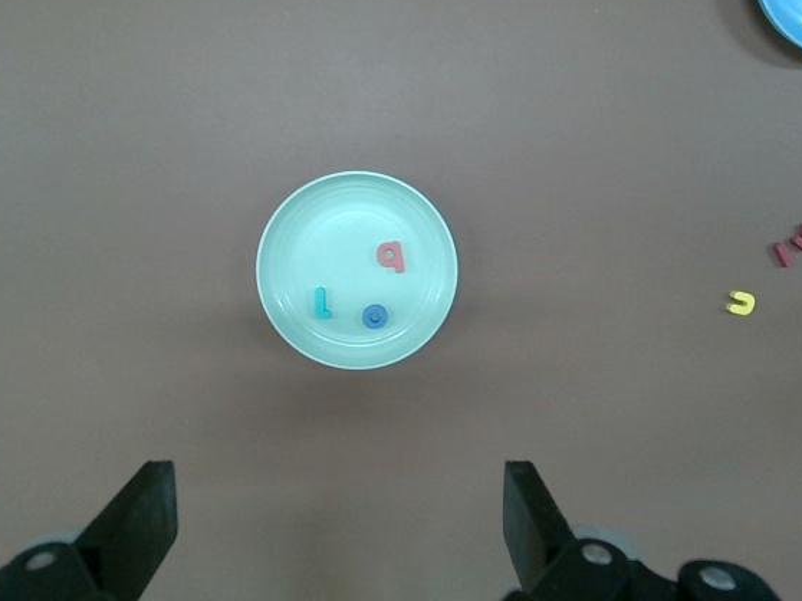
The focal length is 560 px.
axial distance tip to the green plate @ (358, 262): 408 millimetres
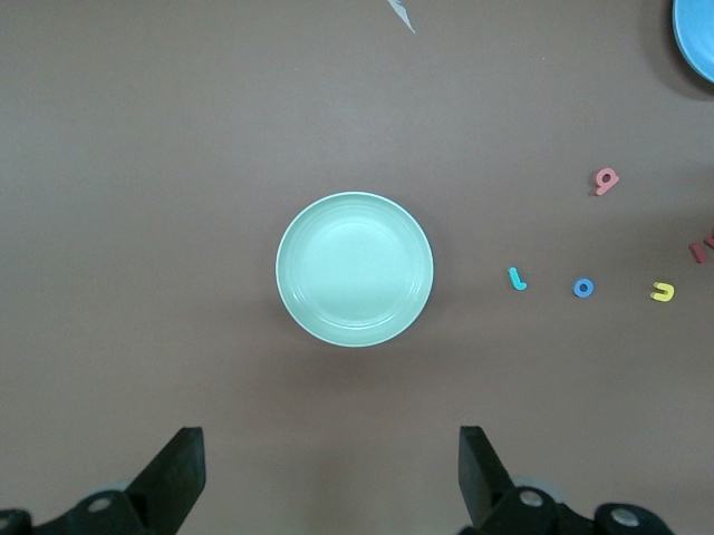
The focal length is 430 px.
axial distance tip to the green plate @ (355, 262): 404 millimetres
